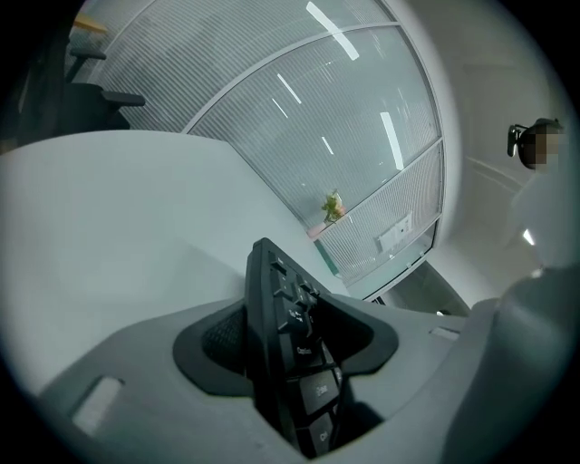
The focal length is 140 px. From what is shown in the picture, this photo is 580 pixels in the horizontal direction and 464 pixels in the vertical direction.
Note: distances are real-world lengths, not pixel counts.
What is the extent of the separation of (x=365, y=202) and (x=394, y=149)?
480 mm

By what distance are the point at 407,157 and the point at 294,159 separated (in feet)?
3.222

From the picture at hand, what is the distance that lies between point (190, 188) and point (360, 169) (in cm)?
99.7

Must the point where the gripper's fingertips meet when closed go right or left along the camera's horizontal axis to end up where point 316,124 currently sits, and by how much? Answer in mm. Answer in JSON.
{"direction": "right", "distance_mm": 143}

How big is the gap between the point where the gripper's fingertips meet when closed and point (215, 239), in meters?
0.124

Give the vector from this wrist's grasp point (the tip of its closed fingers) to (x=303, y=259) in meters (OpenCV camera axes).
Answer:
(0.034, 0.041, 0.319)

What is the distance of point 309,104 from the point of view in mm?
589

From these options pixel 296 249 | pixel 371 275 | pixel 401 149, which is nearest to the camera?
pixel 296 249

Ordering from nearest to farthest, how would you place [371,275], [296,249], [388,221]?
[296,249], [388,221], [371,275]

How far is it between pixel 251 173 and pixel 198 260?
1.986 feet

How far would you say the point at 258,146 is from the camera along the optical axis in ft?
2.185

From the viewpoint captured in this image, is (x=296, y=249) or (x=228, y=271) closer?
(x=228, y=271)

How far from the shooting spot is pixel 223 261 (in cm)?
15.1

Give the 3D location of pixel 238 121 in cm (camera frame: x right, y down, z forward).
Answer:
(-26.5, -56.0, 57.5)

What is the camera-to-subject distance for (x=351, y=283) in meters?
1.595

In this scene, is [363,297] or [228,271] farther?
[363,297]

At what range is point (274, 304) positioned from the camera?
8.5 cm

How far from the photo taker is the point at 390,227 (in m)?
1.228

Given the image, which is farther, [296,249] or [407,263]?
[407,263]

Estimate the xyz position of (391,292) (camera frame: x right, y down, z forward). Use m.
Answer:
(2.428, 1.490, 2.658)

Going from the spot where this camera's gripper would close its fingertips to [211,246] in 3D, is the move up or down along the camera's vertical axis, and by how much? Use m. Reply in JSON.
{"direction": "up", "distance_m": 0.034}

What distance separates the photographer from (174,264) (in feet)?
0.315

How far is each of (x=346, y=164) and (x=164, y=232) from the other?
3.178ft

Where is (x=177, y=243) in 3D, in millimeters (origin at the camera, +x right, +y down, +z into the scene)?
(-110, 13, 111)

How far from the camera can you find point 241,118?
0.568m

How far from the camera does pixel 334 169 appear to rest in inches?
32.19

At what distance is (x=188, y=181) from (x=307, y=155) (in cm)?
71.5
